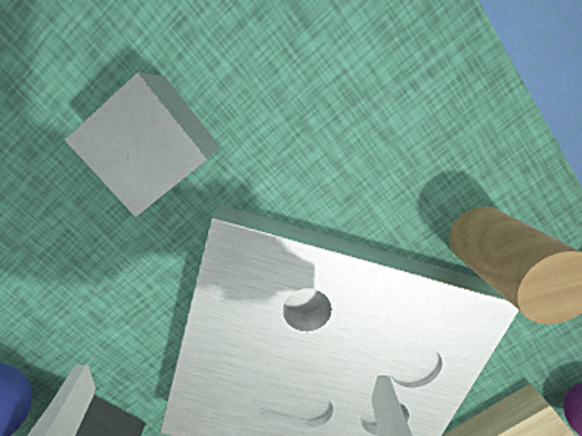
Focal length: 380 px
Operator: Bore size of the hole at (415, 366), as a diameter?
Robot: Roughly 0.026 m.
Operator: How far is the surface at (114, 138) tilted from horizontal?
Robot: Roughly 0 deg.
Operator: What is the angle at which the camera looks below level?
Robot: Roughly 73 deg.
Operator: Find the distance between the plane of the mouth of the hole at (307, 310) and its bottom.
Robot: Roughly 0.017 m.
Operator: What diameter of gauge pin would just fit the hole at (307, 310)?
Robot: Roughly 0.023 m.
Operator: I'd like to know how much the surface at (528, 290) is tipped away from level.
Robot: Roughly 1 deg.
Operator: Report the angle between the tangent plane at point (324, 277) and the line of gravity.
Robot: Roughly 90 deg.
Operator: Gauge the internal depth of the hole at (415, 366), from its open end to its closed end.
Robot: Roughly 0.003 m.
